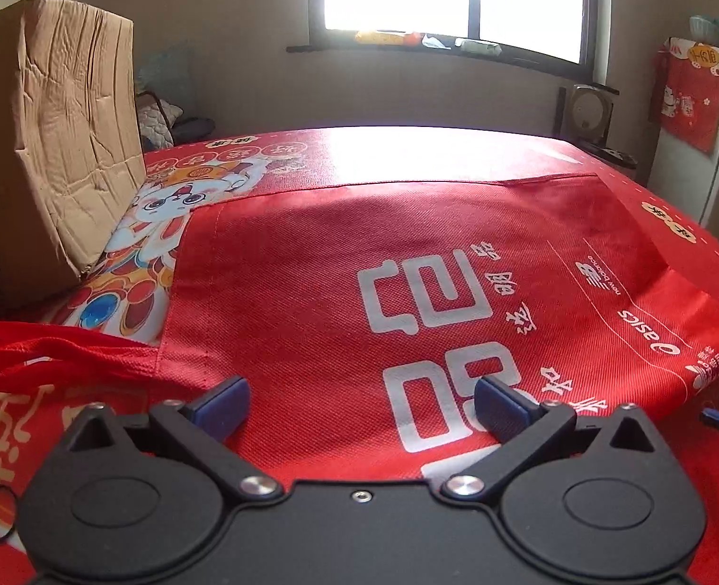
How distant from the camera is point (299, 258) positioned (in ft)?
0.672

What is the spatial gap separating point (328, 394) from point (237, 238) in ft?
0.383

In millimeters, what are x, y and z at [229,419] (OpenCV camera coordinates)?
(-47, 45, 116)

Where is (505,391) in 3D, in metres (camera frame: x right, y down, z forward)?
(0.054, 0.036, 0.120)

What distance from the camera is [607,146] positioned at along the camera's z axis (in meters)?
1.334

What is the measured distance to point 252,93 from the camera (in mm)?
1130

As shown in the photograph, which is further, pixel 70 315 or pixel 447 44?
pixel 447 44

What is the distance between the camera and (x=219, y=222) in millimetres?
220

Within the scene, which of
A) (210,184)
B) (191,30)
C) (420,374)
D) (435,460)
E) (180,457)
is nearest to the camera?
(180,457)

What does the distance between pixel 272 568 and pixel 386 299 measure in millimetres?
158

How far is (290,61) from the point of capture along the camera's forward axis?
1.093 meters

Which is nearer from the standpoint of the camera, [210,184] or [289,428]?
[289,428]

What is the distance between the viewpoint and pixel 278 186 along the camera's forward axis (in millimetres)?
368

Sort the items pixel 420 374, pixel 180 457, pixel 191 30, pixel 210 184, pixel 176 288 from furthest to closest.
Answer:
pixel 191 30
pixel 210 184
pixel 176 288
pixel 420 374
pixel 180 457

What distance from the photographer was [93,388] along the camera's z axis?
5.85 inches

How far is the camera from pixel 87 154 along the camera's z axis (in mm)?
248

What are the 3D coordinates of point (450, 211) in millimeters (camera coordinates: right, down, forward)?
(63, -56, 237)

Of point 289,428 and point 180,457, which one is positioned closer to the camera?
point 180,457

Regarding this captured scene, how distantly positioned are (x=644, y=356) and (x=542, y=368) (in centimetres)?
7.5

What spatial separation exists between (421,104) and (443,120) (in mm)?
114

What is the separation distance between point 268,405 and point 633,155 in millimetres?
2039

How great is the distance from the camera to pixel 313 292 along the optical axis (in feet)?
0.629

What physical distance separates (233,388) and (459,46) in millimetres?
1537
